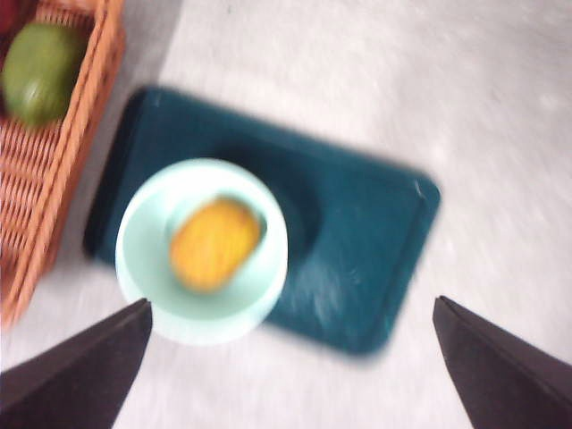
the bowl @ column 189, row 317 depth from viewpoint: 28.8 centimeters.
sideways offset of the wicker basket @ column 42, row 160 from fingertips: 20.9 centimeters left.
fingertip line-up move for the bowl: 7.4 centimeters left / 10.2 centimeters down.
the dark tray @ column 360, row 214 approach-axis distance ahead of gripper: 19.3 centimeters.
approach-axis distance from the gripper tips to the wicker basket: 22.7 centimeters.
the dark tray left/right of gripper: Right.
